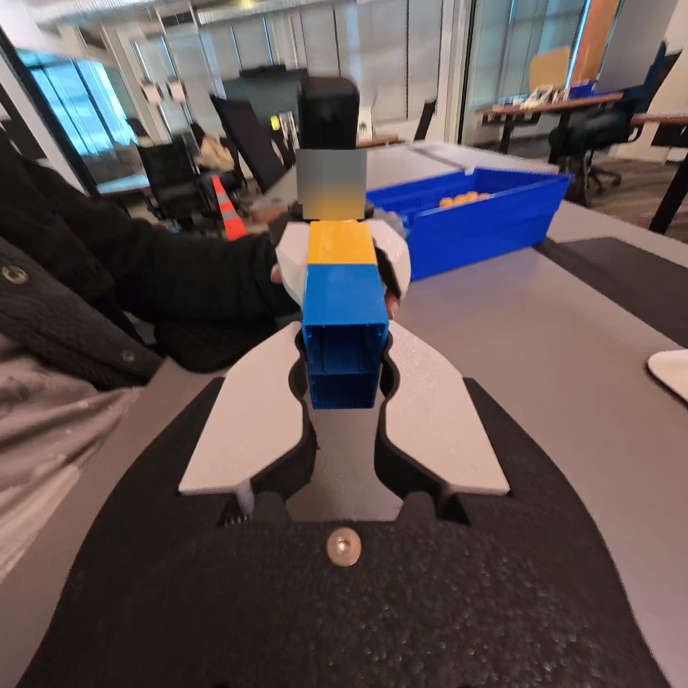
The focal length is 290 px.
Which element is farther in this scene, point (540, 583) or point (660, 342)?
point (660, 342)

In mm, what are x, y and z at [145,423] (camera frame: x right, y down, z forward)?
(-196, 78, 286)

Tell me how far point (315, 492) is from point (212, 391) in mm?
156

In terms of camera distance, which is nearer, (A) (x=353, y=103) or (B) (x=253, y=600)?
(B) (x=253, y=600)

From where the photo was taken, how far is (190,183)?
305.6cm

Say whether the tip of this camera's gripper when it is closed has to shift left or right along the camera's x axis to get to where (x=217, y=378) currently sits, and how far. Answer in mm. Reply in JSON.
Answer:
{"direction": "left", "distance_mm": 41}

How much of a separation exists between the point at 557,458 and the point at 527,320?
0.598 feet

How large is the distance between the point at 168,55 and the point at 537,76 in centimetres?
585.4

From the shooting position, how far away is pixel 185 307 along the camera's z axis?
1.233 ft

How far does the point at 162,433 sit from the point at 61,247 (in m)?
0.342

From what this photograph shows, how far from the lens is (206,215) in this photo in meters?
3.500

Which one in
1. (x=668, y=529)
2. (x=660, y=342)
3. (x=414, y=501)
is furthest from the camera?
(x=660, y=342)

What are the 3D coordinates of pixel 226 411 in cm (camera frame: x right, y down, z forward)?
(-3.3, 1.9, 8.0)

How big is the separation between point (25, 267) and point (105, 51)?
7552mm

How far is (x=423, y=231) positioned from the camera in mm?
396

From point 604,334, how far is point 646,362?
0.046m

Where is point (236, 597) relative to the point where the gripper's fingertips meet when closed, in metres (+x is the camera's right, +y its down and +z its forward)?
(-0.016, 0.047, -0.100)

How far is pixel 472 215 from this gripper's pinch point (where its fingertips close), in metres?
0.366

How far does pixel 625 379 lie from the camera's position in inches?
10.05

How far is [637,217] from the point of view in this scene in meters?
2.418

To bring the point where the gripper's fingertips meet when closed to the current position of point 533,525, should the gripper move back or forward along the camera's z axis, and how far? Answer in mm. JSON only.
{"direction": "back", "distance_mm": 88}

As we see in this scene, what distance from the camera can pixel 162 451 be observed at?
70 mm

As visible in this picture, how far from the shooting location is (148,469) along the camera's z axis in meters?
0.066

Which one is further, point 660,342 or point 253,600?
point 660,342

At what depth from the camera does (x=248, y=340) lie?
0.359m

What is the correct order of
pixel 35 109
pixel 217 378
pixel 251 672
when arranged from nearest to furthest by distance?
pixel 251 672 < pixel 217 378 < pixel 35 109

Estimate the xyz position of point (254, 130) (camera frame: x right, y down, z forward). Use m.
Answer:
(-0.342, -0.813, 1.100)
